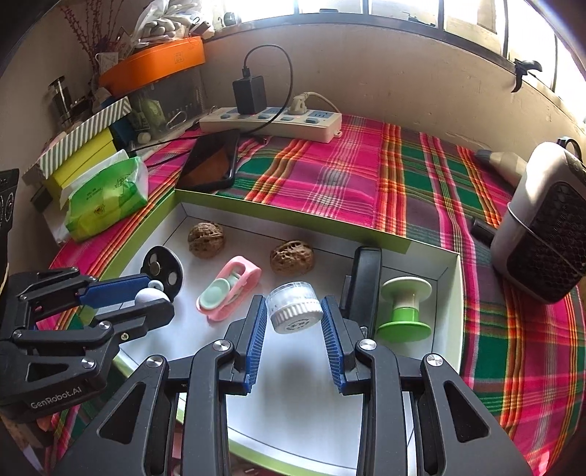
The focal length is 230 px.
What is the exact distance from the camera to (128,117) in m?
0.376

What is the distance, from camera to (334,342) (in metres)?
0.084

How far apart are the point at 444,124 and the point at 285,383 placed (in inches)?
18.88

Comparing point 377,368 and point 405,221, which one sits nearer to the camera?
point 377,368

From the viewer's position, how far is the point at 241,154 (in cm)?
29.0

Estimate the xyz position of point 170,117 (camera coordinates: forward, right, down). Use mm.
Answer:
(397, -276, -292)

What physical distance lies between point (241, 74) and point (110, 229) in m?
0.426

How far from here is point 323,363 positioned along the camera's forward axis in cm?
12.2

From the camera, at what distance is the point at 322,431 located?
0.311ft

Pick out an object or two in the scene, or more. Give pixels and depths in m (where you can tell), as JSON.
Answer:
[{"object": "heater", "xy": [546, 227]}, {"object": "tissue pack", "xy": [106, 194], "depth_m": 0.200}]

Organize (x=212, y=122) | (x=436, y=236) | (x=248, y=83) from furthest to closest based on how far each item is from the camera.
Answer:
(x=212, y=122)
(x=248, y=83)
(x=436, y=236)

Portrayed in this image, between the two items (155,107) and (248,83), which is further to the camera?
(155,107)

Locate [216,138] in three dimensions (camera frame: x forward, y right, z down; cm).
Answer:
(31.1, -11.8, -16.8)

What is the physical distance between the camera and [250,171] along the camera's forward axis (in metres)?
0.253

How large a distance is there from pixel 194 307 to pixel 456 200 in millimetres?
288

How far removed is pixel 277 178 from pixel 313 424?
228mm

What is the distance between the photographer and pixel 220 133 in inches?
12.81

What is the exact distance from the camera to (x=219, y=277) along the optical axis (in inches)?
5.56
